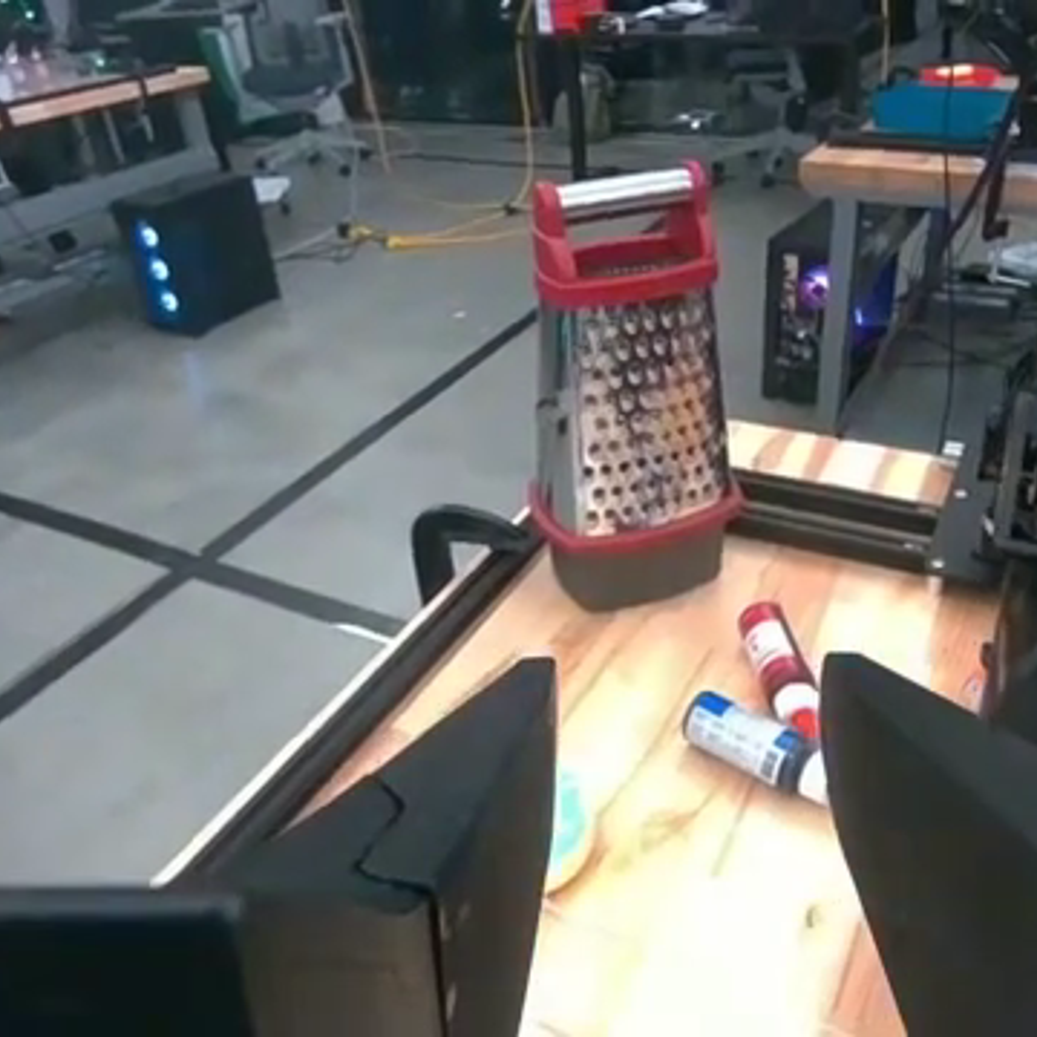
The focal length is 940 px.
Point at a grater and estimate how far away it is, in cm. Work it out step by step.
Pixel: (638, 499)
Opposite edges: (604, 179), (644, 600)
Span in the image = √((644 - 604)² + (600 - 179)²) = 423 px
True span ≈ 30.8 cm
Distance from the camera = focal length × true span / span in the image = 940 × 30.8 / 423 = 68.4 cm
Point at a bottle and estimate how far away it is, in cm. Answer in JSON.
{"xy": [733, 733], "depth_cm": 57.4}
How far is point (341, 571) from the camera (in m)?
2.288
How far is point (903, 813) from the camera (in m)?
0.083
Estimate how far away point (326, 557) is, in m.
2.352
